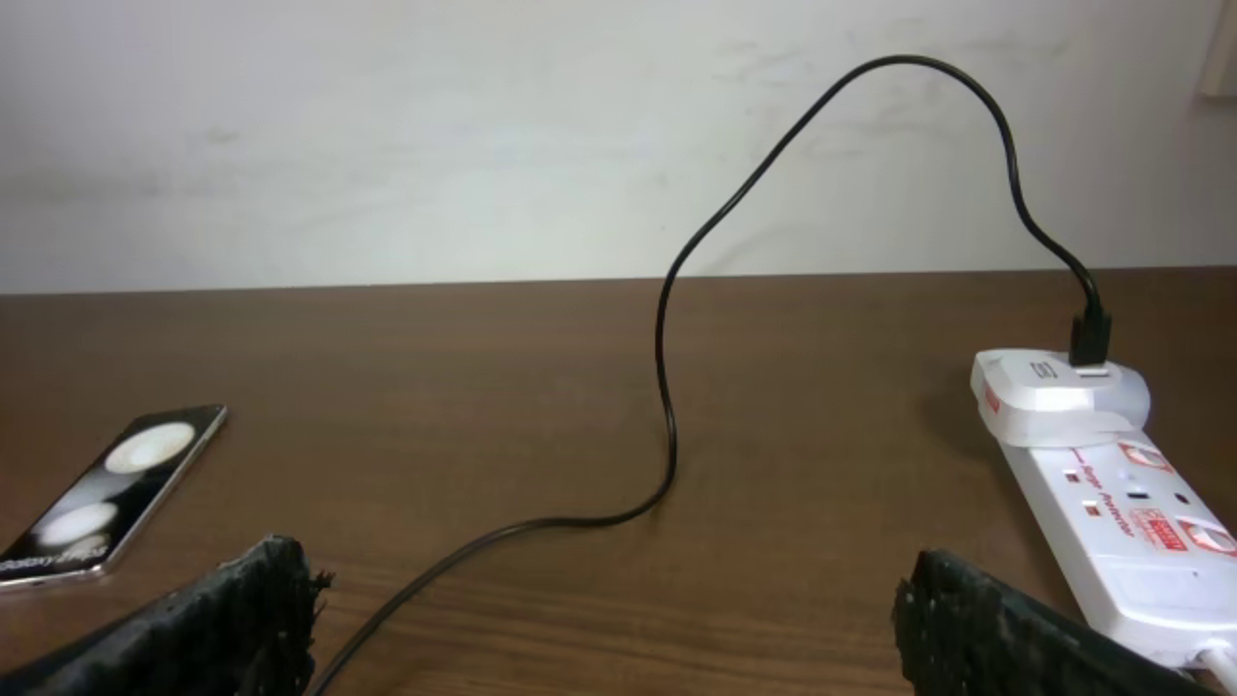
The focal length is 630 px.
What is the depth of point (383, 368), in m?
0.524
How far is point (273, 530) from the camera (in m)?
0.365
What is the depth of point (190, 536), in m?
0.368
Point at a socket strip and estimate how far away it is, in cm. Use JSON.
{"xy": [1102, 482], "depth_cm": 28.9}
